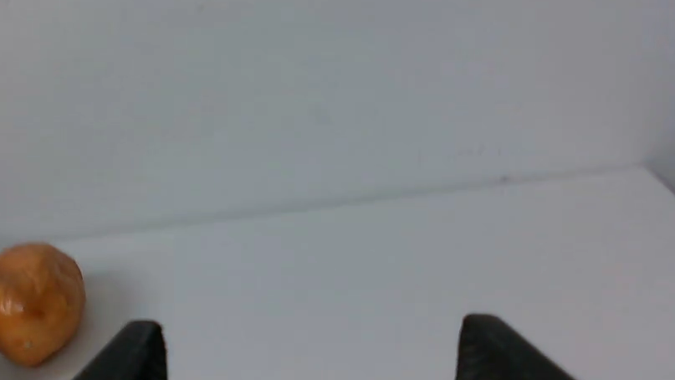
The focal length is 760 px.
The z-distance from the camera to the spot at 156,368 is 10.6 cm.
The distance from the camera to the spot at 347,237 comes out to 54.4 cm.
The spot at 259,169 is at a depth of 58.6 cm.
